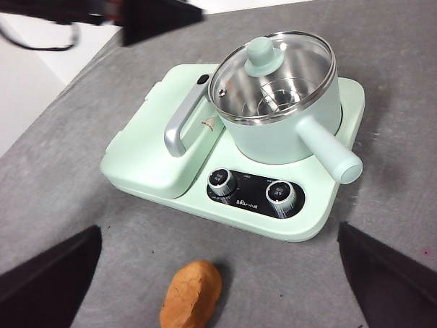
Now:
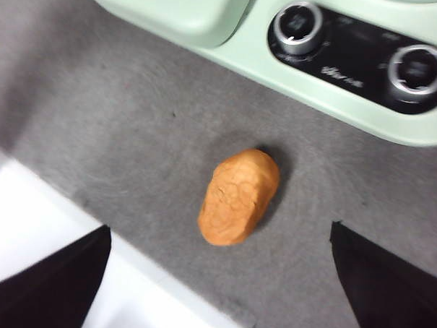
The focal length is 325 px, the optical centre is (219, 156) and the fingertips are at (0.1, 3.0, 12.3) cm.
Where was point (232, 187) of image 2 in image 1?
[184, 284]
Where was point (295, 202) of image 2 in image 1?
[235, 303]
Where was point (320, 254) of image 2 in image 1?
out of view
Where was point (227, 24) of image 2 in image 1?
[183, 183]
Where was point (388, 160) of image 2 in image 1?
[293, 262]
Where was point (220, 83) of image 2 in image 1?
[185, 226]
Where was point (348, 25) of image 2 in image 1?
[248, 178]
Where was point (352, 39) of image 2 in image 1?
[249, 184]
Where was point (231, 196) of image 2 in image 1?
[183, 291]
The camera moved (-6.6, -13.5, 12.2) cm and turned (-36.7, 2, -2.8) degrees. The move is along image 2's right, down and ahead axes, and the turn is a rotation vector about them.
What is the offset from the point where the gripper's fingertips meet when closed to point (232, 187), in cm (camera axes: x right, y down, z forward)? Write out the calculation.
Match in image 1: (184, 284)
Lens distortion: small
Corrected for the turn = (184, 284) rotated by (36.7, -2, 2.8) degrees = (173, 66)
Shift in y = 66 − 187 = -121 px
Pixels from centre = 66 − 156 = -90 px
Depth = (focal length × move down − pixels from centre × move ahead) ÷ shift = (325 × (-13.5) − (-90) × 12.2) ÷ (-121) = (-4387.5 − (-1098)) ÷ (-121) = -3289.5 ÷ (-121) = 27.2 cm
Right of the camera = (x − centre x) × depth ÷ focal length = (232 − 219) × 27.2 ÷ 325 = 1.1 cm
Down from the camera = (y − centre y) × depth ÷ focal length = (187 − 156) × 27.2 ÷ 325 = 2.6 cm
Offset = (right, down, depth) − fingertips = (1.1, 2.6, 27.2) − (0.1, 3.0, 12.3) = (1.0, -0.4, 14.9) cm
Is that point where the fingertips would close? no
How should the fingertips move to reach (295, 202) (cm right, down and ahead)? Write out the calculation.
Match in image 1: (235, 303)
Lens distortion: small
Corrected for the turn = (235, 303) rotated by (36.7, -2, 2.8) degrees = (221, 85)
Shift in y = 85 − 202 = -117 px
Pixels from centre = 85 − 156 = -71 px
Depth = (focal length × move down − pixels from centre × move ahead) ÷ shift = (325 × (-13.5) − (-71) × 12.2) ÷ (-117) = (-4387.5 − (-866.2)) ÷ (-117) = -3521.3 ÷ (-117) = 30.1 cm
Right of the camera = (x − centre x) × depth ÷ focal length = (295 − 219) × 30.1 ÷ 325 = 7.0 cm
Down from the camera = (y − centre y) × depth ÷ focal length = (202 − 156) × 30.1 ÷ 325 = 4.3 cm
Offset = (right, down, depth) − fingertips = (7.0, 4.3, 30.1) − (0.1, 3.0, 12.3) = (6.9, 1.3, 17.8) cm
Is that point where the fingertips would close? no
